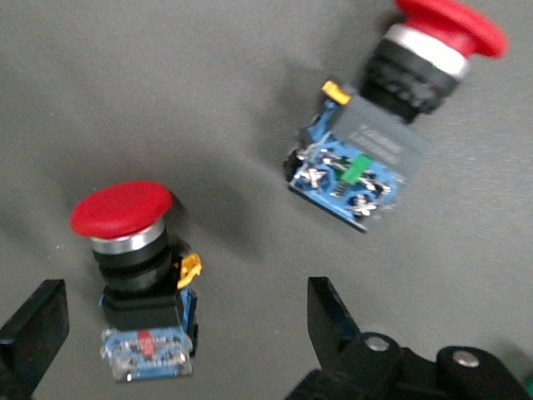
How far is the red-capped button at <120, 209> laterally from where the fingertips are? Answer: Left 2.3 cm
